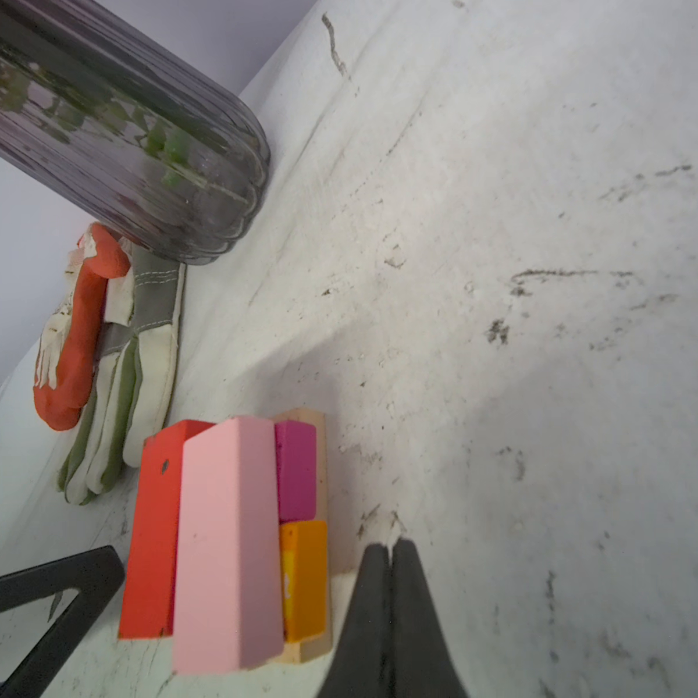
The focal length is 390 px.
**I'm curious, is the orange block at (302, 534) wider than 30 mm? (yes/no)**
No

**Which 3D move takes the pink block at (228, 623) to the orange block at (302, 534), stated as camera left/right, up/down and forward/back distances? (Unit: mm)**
Right 15 mm, up 12 mm, forward 19 mm

